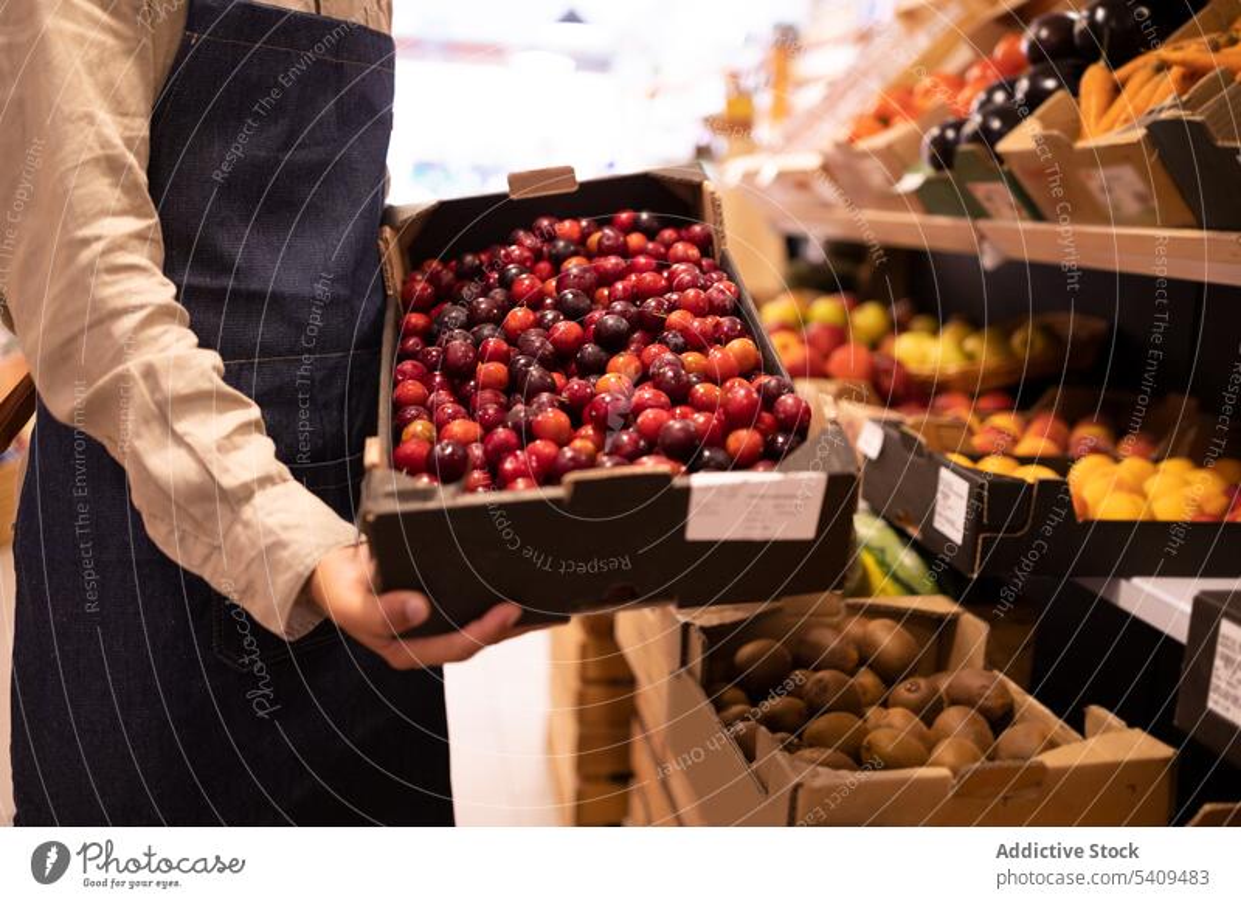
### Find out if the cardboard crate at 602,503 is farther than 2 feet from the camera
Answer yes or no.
yes

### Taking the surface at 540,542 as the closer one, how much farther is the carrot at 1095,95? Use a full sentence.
The carrot at 1095,95 sits deeper in the scene than the surface at 540,542, by 2.0 feet.

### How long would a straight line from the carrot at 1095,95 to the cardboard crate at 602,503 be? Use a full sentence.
Between the carrot at 1095,95 and the cardboard crate at 602,503, the distance is 3.0 feet.

